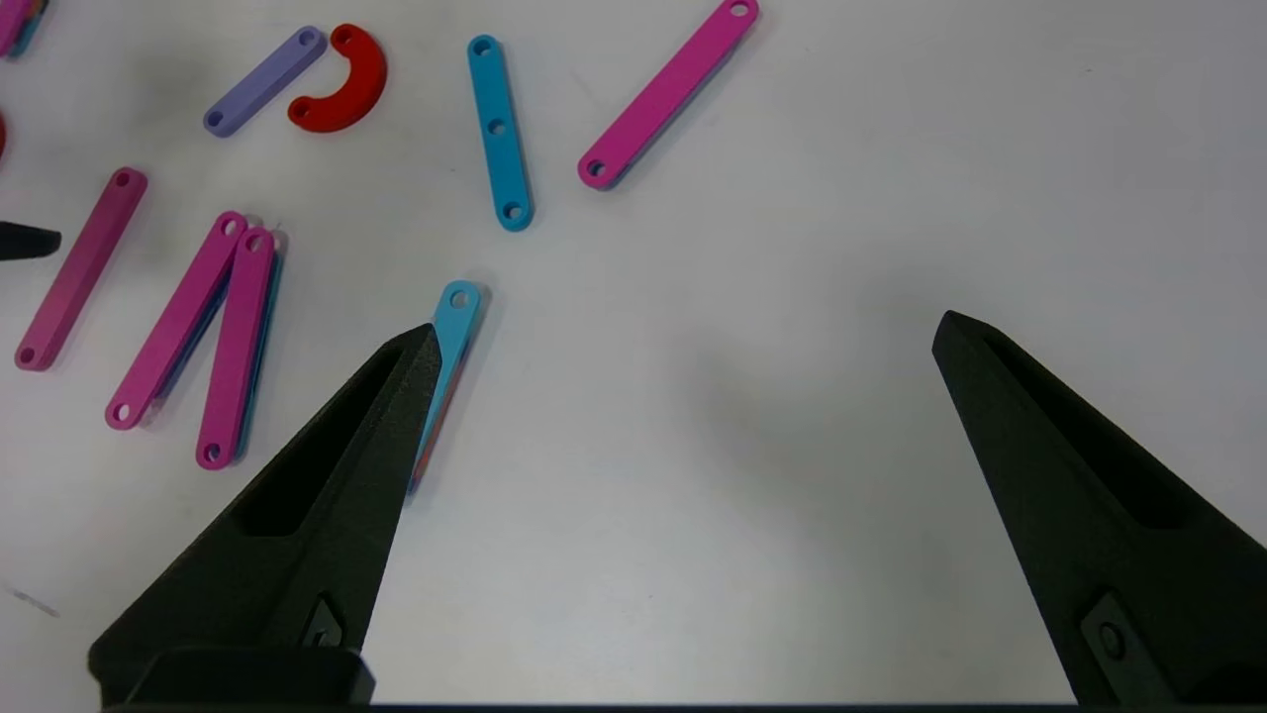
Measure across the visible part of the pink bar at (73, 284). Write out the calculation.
Actual size ~ 12.6 cm
Edge pixels: (28, 369), (135, 170)
Size in pixels = sqrt((135 - 28)**2 + (369 - 170)**2) = 226 px
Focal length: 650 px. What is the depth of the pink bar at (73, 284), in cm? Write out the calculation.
Distance from the camera = focal length * actual size / size in pixels = 650 * 12.6 / 226 = 36.2 cm
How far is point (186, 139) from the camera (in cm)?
38.2
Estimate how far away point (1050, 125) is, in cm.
30.8
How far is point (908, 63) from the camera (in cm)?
32.5
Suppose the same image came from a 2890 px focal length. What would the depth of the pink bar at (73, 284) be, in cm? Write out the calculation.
Distance from the camera = focal length * actual size / size in pixels = 2890 * 12.6 / 226 = 161.1 cm
